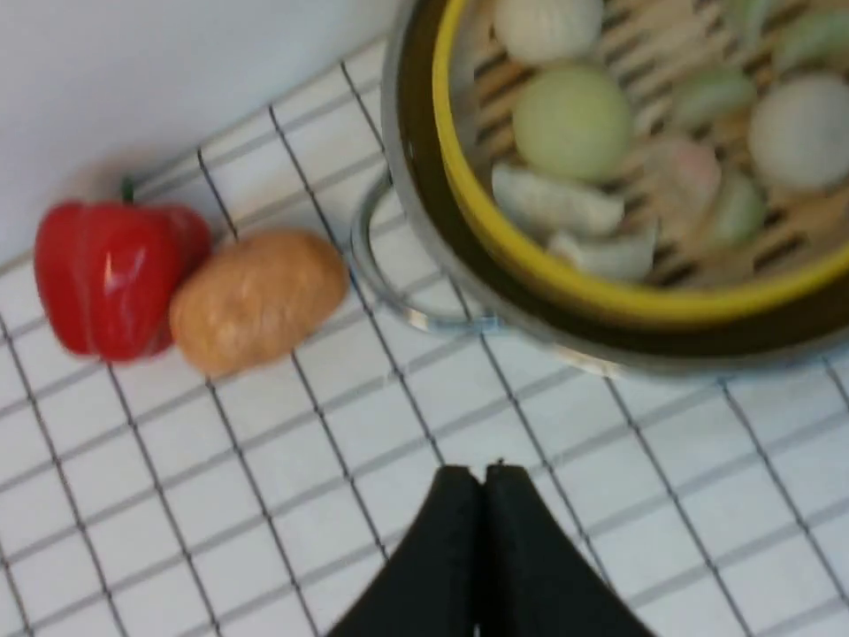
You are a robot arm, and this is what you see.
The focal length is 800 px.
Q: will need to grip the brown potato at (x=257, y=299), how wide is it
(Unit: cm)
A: ~5.5 cm
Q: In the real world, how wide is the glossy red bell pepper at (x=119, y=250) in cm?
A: ~6.9 cm
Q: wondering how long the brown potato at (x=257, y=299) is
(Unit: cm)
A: ~8.6 cm
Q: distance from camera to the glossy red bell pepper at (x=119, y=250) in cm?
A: ~36.4 cm
